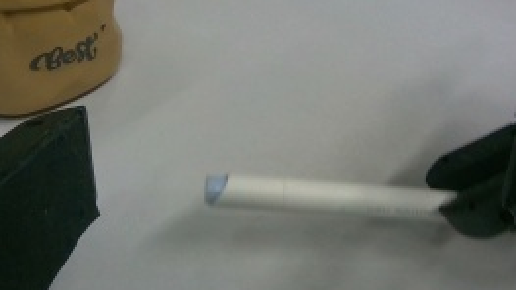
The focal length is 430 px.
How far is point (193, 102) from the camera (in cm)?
23.8
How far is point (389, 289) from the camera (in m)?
0.176
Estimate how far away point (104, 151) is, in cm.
20.3
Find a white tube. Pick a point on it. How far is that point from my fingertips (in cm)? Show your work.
Where the fingertips would meet: at (295, 136), depth ≈ 11.4 cm
White tube: at (232, 191), depth ≈ 15.4 cm
Ahead = object depth − fingertip depth = 15.4 − 11.4 = 4.0 cm
Right of the fingertips ≈ -1.9 cm
Down from the fingertips ≈ 2.2 cm
Distance = √(ahead² + right² + down²) = √(4.0² + (-1.9)² + 2.2²) = 4.9 cm
